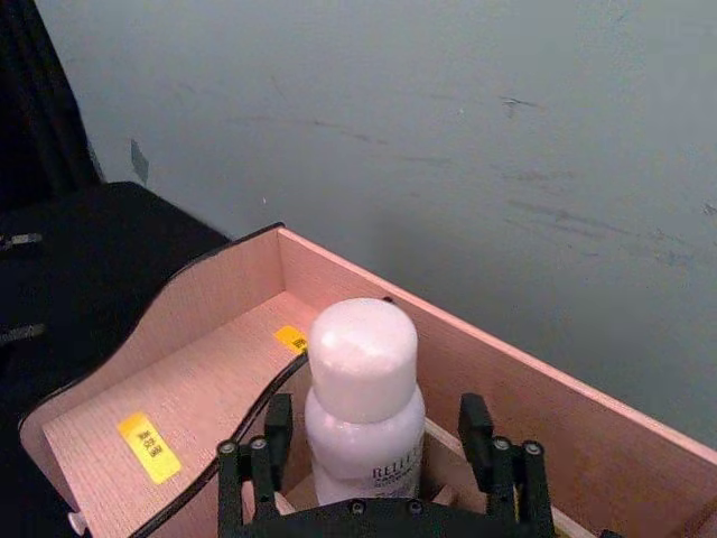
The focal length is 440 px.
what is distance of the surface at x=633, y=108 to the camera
about 21.2 centimeters
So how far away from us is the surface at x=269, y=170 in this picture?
about 45.7 centimeters
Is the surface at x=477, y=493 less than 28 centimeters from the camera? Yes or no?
yes
